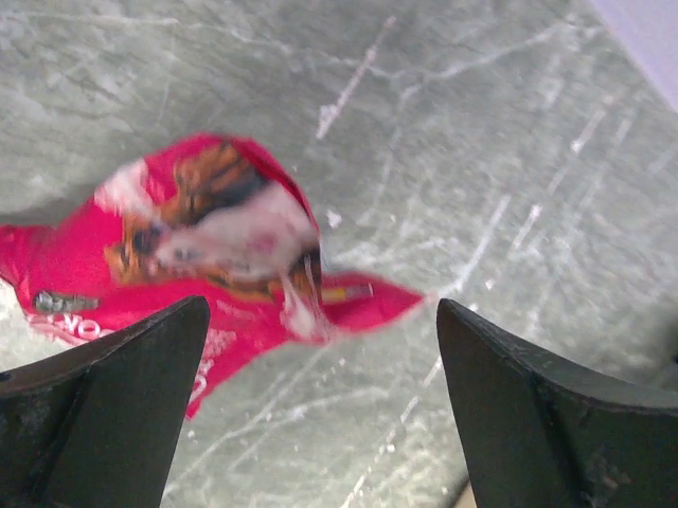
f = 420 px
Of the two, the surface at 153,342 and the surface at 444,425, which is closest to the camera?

The surface at 153,342

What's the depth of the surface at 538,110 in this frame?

~369 mm

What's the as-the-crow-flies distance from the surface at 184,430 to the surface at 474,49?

~398 mm

